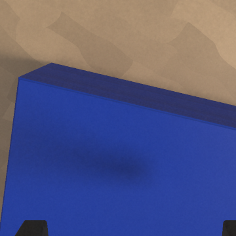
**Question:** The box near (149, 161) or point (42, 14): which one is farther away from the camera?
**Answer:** point (42, 14)

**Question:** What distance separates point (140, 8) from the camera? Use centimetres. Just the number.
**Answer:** 16.4

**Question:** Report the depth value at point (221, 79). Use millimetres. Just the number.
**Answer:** 171

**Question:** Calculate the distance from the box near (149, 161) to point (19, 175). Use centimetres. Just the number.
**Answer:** 5.7

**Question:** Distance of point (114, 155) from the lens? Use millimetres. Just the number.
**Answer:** 136

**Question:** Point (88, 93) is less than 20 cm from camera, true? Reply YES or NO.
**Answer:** YES

